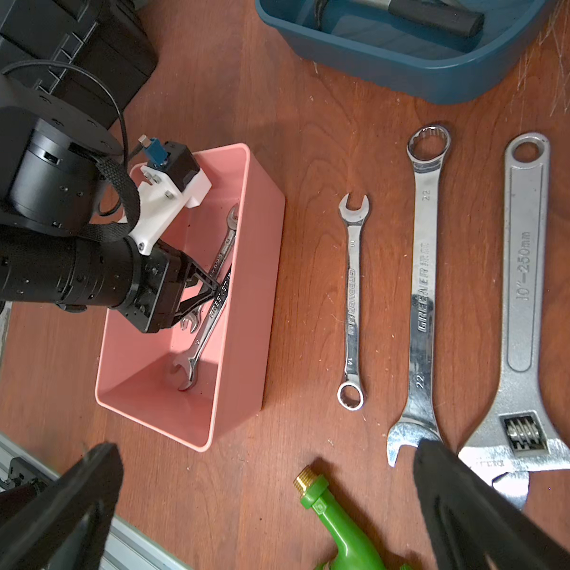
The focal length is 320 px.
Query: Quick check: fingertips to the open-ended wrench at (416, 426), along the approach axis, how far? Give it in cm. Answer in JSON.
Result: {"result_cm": 10.9}
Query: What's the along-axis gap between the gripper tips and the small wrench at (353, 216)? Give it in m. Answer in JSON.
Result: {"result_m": 0.223}
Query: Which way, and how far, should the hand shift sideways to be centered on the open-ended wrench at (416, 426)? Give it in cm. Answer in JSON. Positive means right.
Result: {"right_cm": 10.7}
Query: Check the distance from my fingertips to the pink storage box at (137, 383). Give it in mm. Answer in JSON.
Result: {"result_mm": 295}
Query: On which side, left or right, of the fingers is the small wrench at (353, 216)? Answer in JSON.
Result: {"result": "right"}
